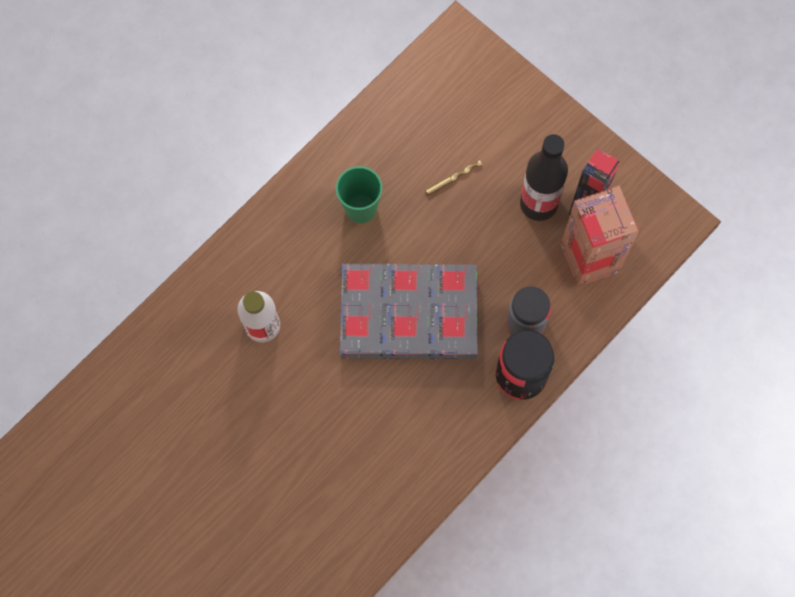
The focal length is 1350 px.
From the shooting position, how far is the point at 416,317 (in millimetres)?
2021

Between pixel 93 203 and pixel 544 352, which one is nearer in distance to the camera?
pixel 544 352

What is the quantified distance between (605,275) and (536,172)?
219 millimetres

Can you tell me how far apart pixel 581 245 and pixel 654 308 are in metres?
0.795

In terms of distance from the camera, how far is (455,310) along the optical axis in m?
2.024

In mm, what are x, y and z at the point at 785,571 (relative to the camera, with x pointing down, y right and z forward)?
(515, 732, 2549)

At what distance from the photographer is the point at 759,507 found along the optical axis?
2584mm

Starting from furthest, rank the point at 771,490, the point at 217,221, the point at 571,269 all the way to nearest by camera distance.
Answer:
the point at 217,221
the point at 771,490
the point at 571,269

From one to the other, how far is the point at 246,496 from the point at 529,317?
1.606 feet

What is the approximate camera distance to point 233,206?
2772 millimetres

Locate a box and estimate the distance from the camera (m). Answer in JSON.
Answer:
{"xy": [599, 235], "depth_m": 1.887}

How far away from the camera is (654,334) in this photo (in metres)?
2.684

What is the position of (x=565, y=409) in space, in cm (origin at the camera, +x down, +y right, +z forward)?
(21.6, 32.8, 264.3)

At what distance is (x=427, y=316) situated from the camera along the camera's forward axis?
202.2cm

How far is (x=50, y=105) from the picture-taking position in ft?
9.322

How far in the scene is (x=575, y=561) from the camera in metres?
2.559

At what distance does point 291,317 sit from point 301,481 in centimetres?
25.1

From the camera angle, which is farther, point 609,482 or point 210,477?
point 609,482
